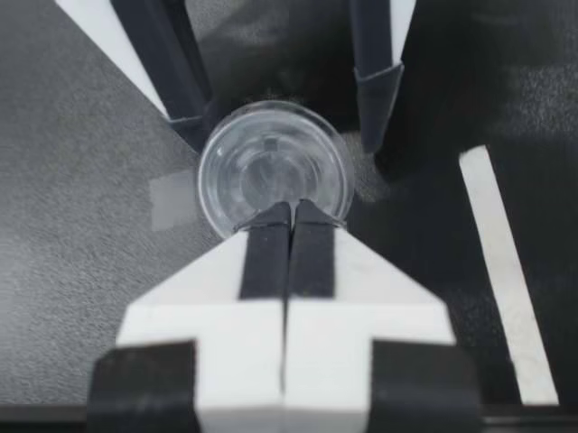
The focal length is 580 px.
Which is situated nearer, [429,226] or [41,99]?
[429,226]

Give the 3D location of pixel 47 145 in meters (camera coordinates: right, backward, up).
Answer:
(-0.102, -0.246, 0.034)

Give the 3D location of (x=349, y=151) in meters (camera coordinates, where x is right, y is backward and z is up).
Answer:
(0.022, -0.201, 0.026)

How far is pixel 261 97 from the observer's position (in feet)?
0.719

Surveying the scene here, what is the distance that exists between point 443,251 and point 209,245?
0.082 m

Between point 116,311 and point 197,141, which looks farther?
point 116,311

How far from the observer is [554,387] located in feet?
0.528

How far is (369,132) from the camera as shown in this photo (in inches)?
6.51

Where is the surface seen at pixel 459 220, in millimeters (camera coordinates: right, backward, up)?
(55, -182, 1)

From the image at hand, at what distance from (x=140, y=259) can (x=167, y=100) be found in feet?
0.259

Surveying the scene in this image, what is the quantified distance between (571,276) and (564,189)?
0.027 metres

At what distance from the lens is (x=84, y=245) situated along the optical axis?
0.739 ft

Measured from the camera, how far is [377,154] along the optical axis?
0.198 m

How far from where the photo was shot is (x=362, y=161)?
199 millimetres

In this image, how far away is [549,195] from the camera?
0.176 metres

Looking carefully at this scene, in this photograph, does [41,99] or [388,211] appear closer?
[388,211]

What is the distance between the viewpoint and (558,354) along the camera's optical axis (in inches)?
6.42

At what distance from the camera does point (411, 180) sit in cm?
19.1

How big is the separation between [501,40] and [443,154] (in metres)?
0.045

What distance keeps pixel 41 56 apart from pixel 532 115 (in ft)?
0.692
